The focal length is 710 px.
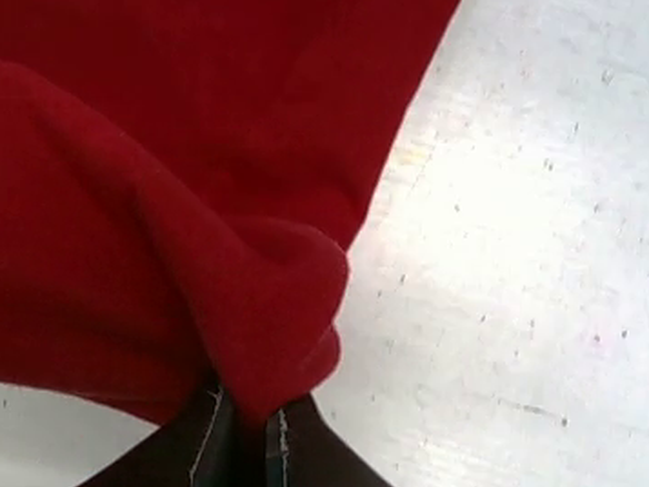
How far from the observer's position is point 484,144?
10.78 inches

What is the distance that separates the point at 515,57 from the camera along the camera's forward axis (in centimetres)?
27.4

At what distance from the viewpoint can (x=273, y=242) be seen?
0.439 feet

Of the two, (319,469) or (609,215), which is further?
(609,215)

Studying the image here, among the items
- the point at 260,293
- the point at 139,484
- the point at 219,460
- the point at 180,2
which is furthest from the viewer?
the point at 180,2

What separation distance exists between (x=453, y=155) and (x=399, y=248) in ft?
0.132

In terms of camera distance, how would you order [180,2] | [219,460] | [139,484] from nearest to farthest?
[139,484]
[219,460]
[180,2]

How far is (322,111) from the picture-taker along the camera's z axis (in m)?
0.256

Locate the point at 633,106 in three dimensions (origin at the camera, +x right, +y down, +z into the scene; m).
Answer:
(0.115, -0.051, 0.276)

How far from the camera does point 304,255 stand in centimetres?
13.4

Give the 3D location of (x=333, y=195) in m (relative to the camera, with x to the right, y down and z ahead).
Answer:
(0.003, -0.017, 0.259)

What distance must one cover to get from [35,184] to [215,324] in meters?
0.046

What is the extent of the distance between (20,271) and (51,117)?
3.1 centimetres

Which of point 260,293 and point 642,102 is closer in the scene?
point 260,293

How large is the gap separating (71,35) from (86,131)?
0.448 feet

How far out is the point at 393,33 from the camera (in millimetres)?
260

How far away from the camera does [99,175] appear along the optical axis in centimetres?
13.5

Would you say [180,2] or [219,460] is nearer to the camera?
[219,460]

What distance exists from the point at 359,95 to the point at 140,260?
0.143m

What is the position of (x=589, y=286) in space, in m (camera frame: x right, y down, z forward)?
(0.101, 0.017, 0.277)

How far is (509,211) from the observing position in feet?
0.902

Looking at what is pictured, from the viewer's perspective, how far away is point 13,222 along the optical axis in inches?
5.31
